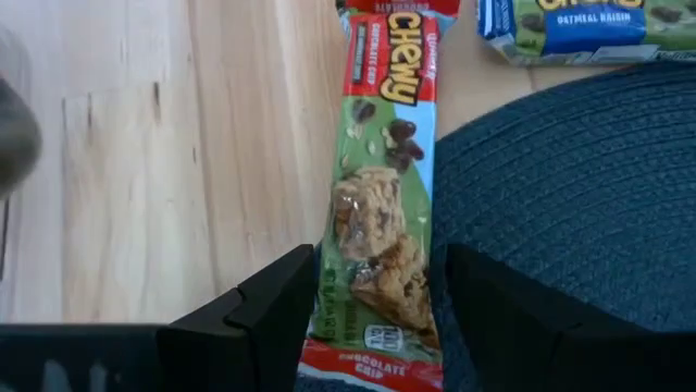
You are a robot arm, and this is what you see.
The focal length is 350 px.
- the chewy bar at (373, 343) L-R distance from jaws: 0.4 centimeters to the left
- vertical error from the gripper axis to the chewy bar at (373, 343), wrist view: 1.4 centimeters down
